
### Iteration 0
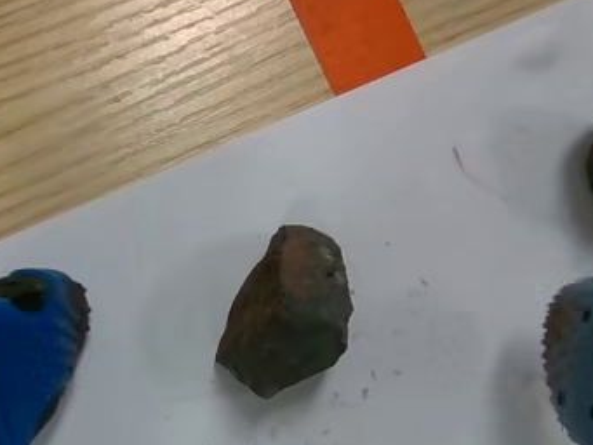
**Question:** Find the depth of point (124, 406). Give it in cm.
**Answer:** 11.4

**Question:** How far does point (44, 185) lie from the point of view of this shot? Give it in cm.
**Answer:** 11.8

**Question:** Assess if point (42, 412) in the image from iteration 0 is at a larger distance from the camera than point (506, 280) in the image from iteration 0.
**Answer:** nope

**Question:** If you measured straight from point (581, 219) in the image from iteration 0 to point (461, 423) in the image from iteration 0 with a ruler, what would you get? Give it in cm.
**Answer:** 4.6


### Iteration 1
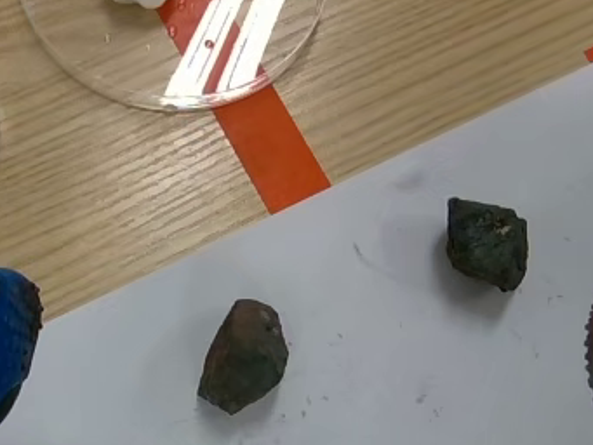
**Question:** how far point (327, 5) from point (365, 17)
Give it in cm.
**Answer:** 1.2

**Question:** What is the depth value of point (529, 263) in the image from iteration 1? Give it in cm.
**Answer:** 20.2

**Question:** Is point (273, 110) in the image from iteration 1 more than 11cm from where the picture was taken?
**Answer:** yep

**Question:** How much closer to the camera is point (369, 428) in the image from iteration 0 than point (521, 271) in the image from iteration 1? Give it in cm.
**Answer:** 6.3

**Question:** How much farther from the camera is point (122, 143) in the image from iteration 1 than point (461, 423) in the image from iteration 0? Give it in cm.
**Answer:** 6.6

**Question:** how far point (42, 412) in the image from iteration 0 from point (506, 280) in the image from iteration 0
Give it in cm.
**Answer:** 8.7

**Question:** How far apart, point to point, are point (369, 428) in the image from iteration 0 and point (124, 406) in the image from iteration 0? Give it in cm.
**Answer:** 4.4

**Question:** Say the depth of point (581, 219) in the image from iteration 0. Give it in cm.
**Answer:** 13.8

